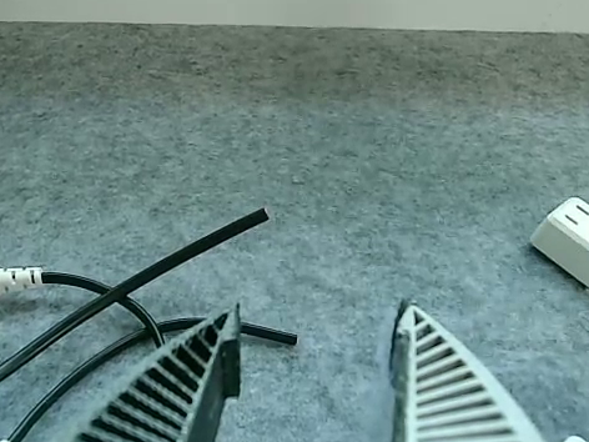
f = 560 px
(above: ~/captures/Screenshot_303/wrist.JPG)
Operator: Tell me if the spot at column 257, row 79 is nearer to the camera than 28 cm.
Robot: no
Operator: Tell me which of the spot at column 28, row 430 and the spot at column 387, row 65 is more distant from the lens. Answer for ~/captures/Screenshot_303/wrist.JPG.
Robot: the spot at column 387, row 65
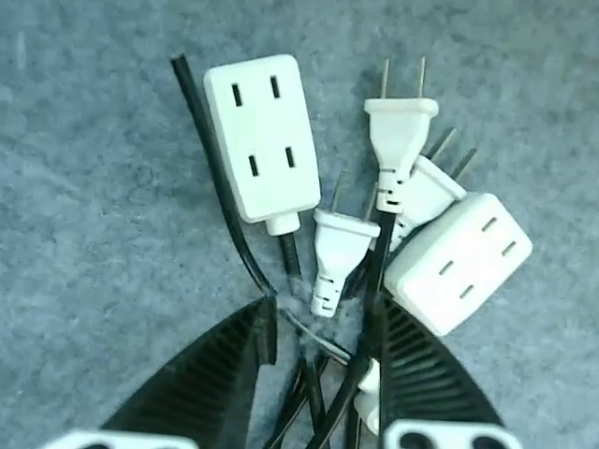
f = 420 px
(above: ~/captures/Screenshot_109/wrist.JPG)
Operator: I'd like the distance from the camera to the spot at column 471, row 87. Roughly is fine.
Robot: around 16 cm
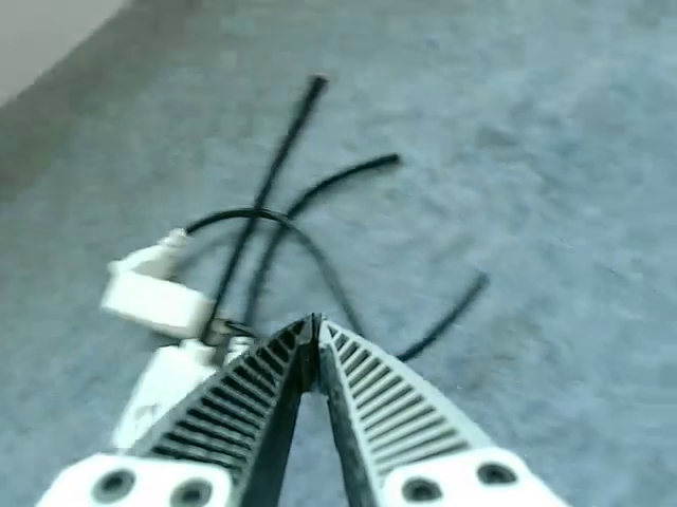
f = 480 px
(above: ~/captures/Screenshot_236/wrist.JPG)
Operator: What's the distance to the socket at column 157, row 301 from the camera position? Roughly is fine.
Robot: around 22 cm
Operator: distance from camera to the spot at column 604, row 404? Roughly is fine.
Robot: around 15 cm
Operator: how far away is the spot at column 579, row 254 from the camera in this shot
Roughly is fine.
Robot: around 17 cm
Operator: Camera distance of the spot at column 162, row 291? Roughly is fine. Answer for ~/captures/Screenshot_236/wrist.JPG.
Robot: around 22 cm
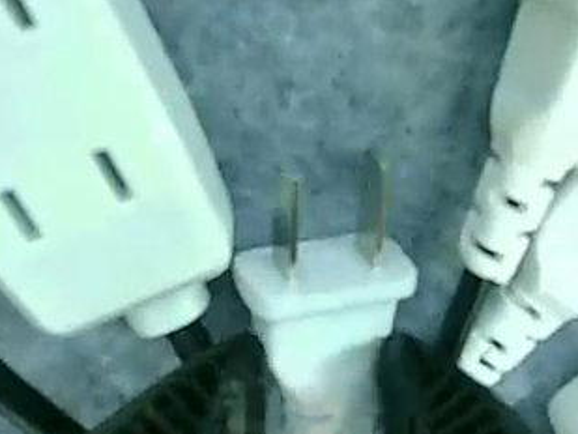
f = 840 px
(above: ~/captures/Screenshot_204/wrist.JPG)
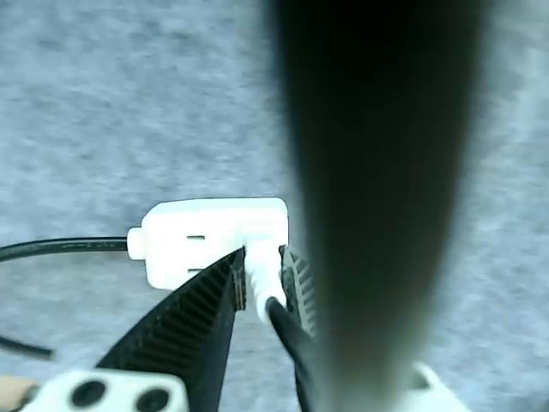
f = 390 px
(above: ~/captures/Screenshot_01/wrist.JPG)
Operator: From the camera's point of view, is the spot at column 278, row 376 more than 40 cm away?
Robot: no
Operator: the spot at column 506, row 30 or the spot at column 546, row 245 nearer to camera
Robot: the spot at column 506, row 30
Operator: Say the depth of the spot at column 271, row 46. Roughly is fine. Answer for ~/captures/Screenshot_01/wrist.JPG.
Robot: around 13 cm
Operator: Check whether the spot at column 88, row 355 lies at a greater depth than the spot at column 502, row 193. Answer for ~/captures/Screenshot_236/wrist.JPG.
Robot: yes
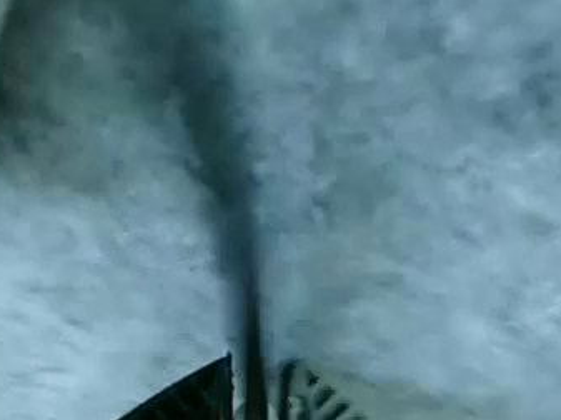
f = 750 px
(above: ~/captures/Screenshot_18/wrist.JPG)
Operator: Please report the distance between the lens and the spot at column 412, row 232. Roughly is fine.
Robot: around 9 cm
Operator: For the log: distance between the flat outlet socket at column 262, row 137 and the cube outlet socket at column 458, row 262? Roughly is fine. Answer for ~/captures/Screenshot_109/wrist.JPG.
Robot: around 8 cm
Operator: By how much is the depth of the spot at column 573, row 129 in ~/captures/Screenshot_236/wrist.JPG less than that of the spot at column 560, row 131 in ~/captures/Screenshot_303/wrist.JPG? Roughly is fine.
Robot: 19 cm
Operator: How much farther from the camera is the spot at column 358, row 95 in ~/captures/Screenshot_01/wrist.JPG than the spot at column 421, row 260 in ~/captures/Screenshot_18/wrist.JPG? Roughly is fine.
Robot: 4 cm
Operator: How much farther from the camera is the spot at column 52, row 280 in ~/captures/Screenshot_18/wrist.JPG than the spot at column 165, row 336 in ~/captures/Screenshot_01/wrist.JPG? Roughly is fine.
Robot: 3 cm
